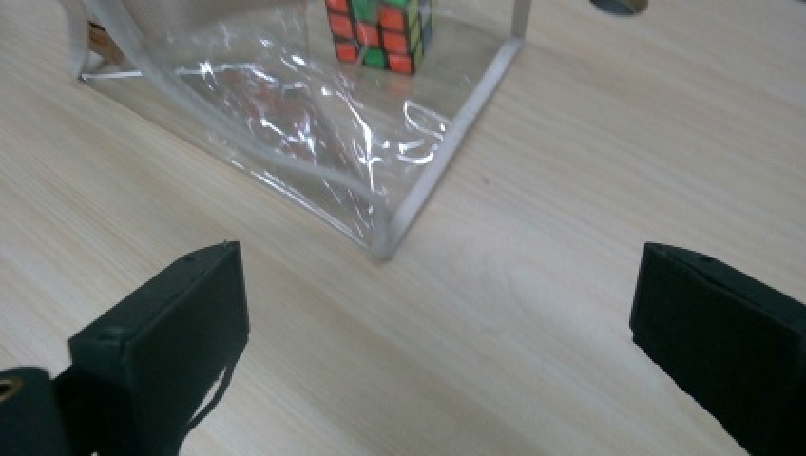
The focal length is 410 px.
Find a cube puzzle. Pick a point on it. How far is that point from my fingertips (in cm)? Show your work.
Where the fingertips would meet: at (435, 251), depth ≈ 11.2 cm
Cube puzzle: at (381, 29), depth ≈ 26.2 cm
Forward = object depth - fingertip depth = 26.2 - 11.2 = 15.0 cm
Right of the fingertips ≈ -2.2 cm
Down from the fingertips ≈ -13.3 cm
Straight-line distance = √(forward² + right² + down²) = √(15.0² + (-2.2)² + (-13.3)²) = 20.2 cm
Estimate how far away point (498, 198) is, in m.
0.24
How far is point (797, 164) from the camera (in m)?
0.26
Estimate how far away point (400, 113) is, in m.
0.27
